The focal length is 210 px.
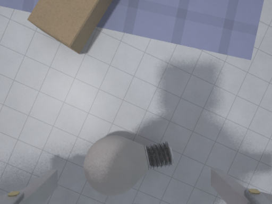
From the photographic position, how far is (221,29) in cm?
15.7

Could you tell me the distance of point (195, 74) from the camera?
0.157 meters

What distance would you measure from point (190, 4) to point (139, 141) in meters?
0.110

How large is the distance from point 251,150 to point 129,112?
10.1cm

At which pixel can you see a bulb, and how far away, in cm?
[122,164], 12.1 cm

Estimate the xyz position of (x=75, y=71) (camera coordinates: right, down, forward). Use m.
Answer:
(-0.045, -0.022, 0.153)

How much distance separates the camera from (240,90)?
0.524 feet

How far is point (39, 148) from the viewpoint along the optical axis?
15.4cm

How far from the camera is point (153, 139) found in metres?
0.158

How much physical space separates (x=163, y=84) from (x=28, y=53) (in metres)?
0.102

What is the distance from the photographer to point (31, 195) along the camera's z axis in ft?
0.323

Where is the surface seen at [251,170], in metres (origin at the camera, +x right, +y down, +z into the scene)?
(0.092, 0.055, 0.163)

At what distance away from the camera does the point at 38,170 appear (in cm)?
15.5

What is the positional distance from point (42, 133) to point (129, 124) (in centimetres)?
6.5

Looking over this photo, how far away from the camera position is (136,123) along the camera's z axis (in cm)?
15.7
